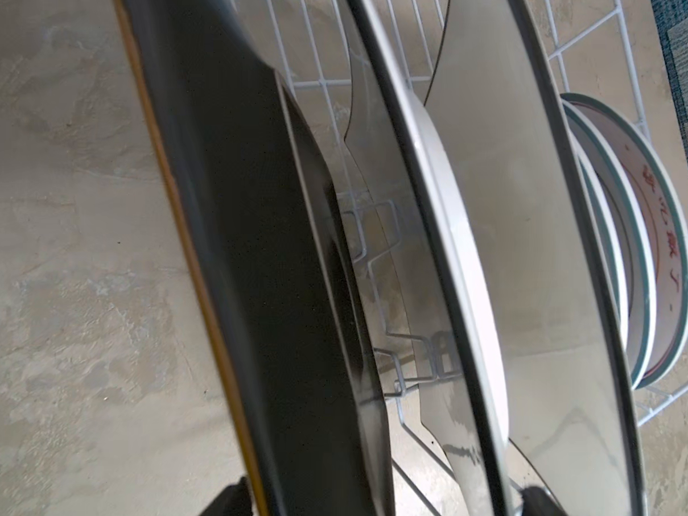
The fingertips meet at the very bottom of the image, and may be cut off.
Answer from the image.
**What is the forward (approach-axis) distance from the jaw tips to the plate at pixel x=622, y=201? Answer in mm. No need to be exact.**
111 mm

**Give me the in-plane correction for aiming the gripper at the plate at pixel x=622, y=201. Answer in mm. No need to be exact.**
112 mm right, 44 mm up

